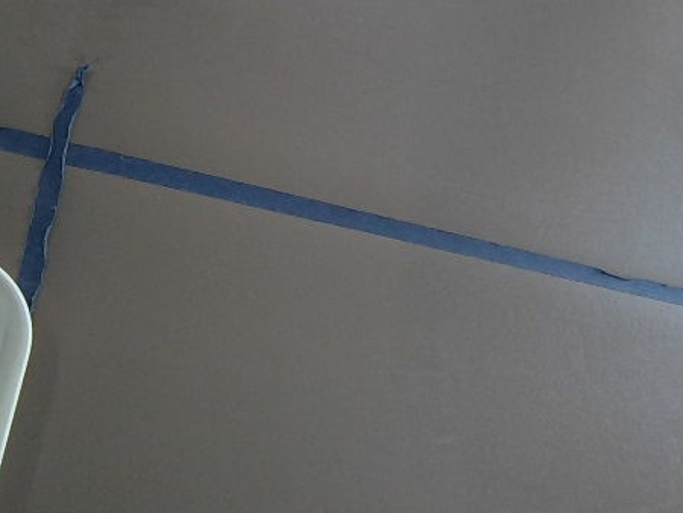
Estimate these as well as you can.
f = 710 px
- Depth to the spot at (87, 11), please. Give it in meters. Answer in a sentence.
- The camera is 0.301 meters from the spot at (87, 11).
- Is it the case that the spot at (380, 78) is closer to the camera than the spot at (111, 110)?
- No
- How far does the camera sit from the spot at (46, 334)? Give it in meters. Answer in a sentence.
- It's about 0.280 meters away.
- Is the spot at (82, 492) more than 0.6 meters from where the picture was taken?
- No
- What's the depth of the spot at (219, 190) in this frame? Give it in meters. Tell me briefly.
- Looks like 0.317 meters.
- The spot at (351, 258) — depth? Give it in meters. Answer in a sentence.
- It's roughly 0.340 meters from the lens.
